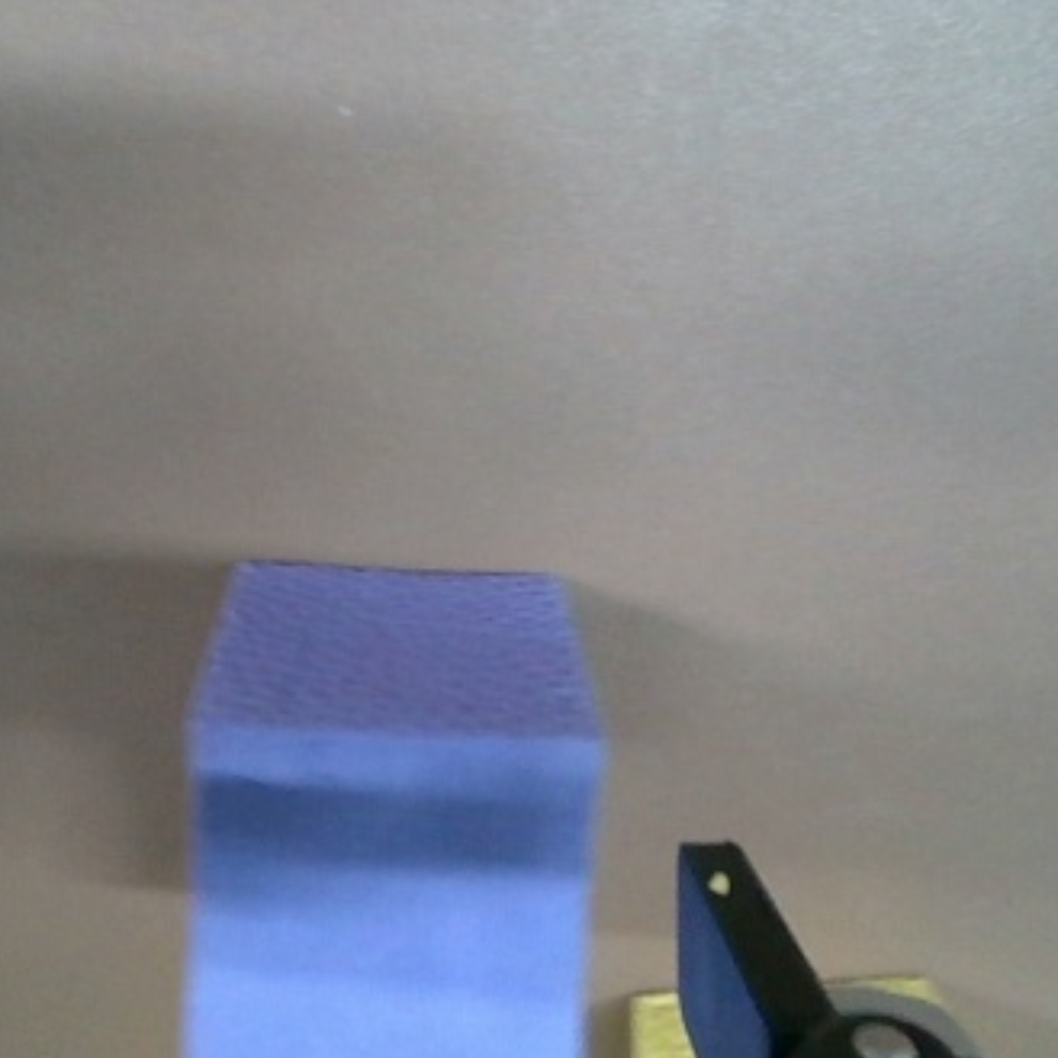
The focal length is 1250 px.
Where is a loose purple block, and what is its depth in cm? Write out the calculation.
Position in the image: (390, 873)
Opposite edges: (190, 823), (595, 838)
Apparent size = √((595 - 190)² + (838 - 823)²) = 405 px
True size ≈ 5.8 cm
Depth = focal length · true size / apparent size = 1250 · 5.8 / 405 = 17.9 cm
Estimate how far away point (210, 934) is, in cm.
18.3
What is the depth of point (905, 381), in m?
0.215
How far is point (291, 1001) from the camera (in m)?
0.186
